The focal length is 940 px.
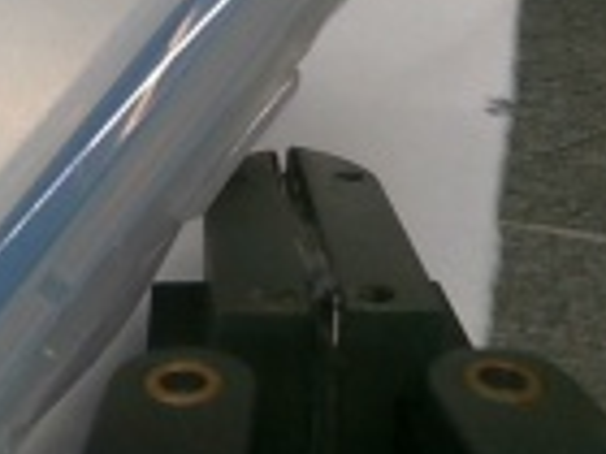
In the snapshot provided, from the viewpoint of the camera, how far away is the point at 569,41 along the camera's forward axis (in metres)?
0.865

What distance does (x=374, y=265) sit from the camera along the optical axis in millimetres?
87

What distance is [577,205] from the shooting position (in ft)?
2.736

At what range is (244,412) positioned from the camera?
6.9cm

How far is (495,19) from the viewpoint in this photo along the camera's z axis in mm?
176

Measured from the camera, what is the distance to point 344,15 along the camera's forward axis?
0.173 m

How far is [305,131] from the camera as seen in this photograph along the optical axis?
16.9 centimetres

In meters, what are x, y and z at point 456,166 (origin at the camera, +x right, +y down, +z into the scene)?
(0.027, -0.011, 0.170)

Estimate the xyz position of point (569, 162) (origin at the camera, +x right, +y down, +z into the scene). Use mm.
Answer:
(227, -58, 842)

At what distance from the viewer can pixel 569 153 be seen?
843 mm

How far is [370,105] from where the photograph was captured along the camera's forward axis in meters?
0.171
